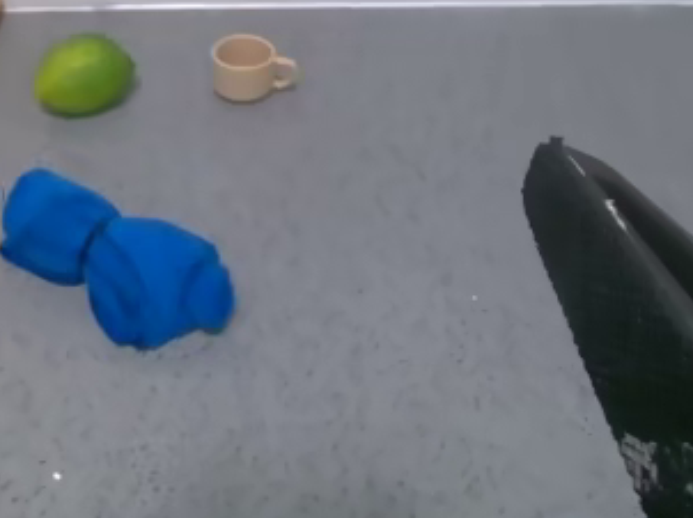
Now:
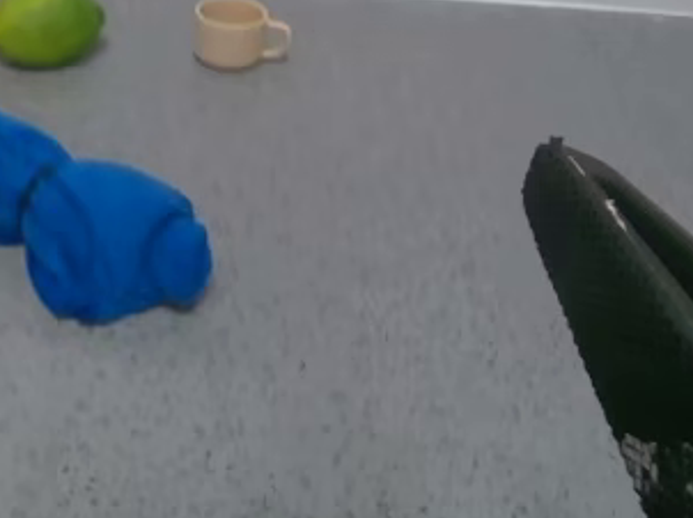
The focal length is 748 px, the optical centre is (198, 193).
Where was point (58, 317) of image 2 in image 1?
[118, 344]
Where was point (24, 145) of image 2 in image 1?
[79, 205]
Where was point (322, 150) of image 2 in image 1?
[326, 176]
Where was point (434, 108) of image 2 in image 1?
[425, 126]
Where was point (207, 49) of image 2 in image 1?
[224, 86]
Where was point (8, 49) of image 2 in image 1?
[55, 104]
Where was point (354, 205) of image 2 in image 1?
[353, 227]
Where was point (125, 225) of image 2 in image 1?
[164, 272]
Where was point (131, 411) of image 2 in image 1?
[179, 417]
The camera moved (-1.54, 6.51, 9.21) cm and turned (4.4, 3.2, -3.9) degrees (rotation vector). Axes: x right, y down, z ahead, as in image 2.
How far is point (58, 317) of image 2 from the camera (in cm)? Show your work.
In image 1: (118, 344)
Lens distortion: small
With the camera's turn undone = (118, 344) rotated by (-4.4, -3.2, 3.9) degrees = (61, 399)
Shift in y = 399 - 317 = 82 px
Pixels from centre = 399 - 193 = 206 px
Depth = (focal length * move down - pixels from centre * move ahead) / shift = (748 * 6.51 - 206 * 9.21) / 82 = (4869.48 - 1897.26) / 82 = 2972.22 / 82 = 36.2 cm
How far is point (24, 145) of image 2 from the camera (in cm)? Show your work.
In image 1: (79, 205)
Lens distortion: small
With the camera's turn undone = (79, 205) rotated by (-4.4, -3.2, 3.9) degrees = (33, 253)
Shift in y = 253 - 145 = 108 px
Pixels from centre = 253 - 193 = 60 px
Depth = (focal length * move down - pixels from centre * move ahead) / shift = (748 * 6.51 - 60 * 9.21) / 108 = (4869.48 - 552.6) / 108 = 4316.88 / 108 = 40.0 cm
